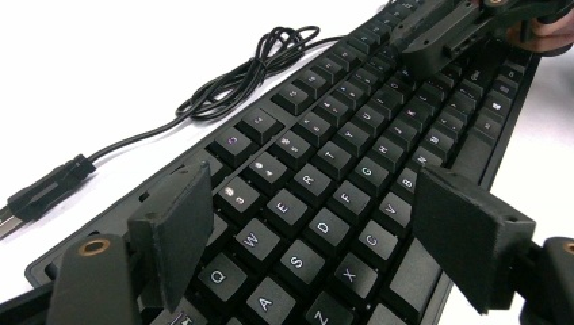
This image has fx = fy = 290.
As far as I can tell, the spot at [210, 192] is 0.097 metres from the camera.
Relative to the camera, the spot at [466, 85] sits at a depth of 0.199 metres.
The straight-line distance between the spot at [210, 192] and the spot at [225, 183] is 0.035 metres.
